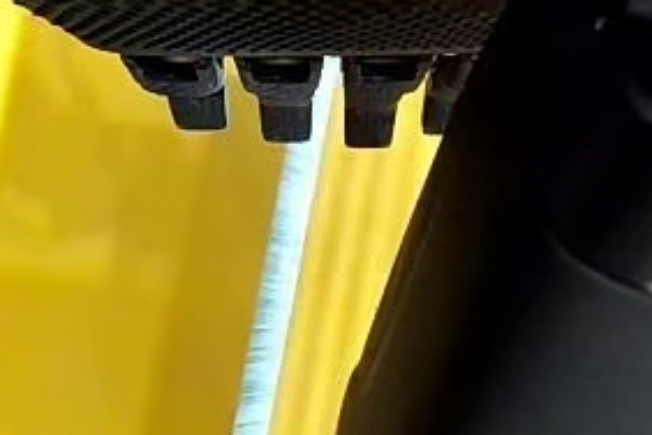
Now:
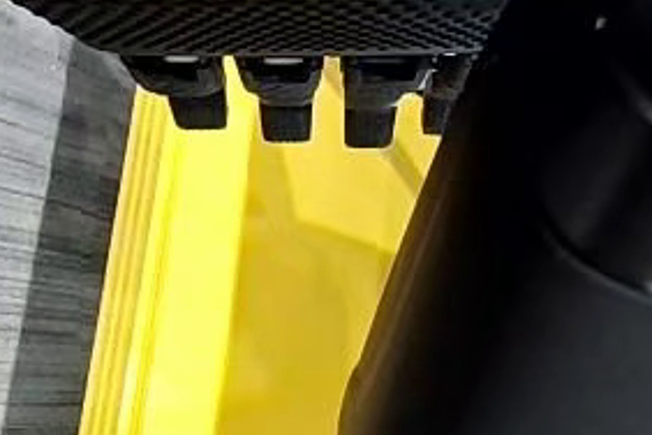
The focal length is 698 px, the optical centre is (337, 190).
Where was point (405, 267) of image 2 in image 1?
on the gripper
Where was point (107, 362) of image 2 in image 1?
out of view
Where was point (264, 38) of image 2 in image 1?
on the gripper
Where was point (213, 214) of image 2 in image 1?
out of view
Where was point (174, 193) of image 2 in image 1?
out of view
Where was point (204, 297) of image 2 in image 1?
out of view
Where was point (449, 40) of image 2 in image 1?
on the gripper
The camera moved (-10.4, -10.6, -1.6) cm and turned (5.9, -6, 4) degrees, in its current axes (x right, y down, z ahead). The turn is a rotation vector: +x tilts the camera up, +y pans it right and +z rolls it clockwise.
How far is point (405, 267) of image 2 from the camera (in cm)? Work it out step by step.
Same point in image 1: it moves with the camera, so can't triangulate
Depth by eye ~ 7.0 cm
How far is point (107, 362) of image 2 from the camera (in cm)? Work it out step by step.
Same point in image 1: out of view, so can't triangulate
Depth by eye ~ 49.6 cm
